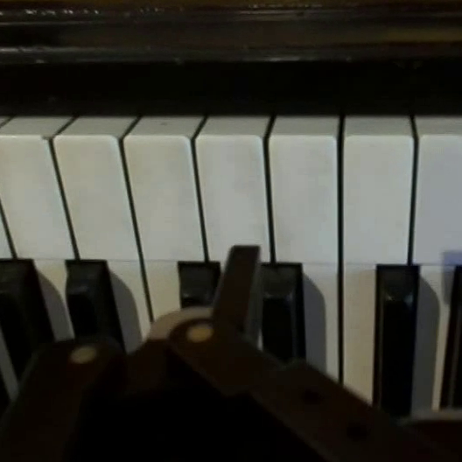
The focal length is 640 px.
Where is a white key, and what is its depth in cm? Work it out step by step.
Location: (376, 136)
Edges: (343, 258), (407, 259)
Span in pixels = √((407 − 343)² + (259 − 258)²) = 64 px
Actual span ≈ 2.2 cm
Distance = focal length × actual span ÷ span in pixels = 640 × 2.2 ÷ 64 = 22.0 cm
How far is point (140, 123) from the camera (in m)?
0.218
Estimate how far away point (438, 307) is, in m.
0.229
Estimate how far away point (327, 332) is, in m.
0.238
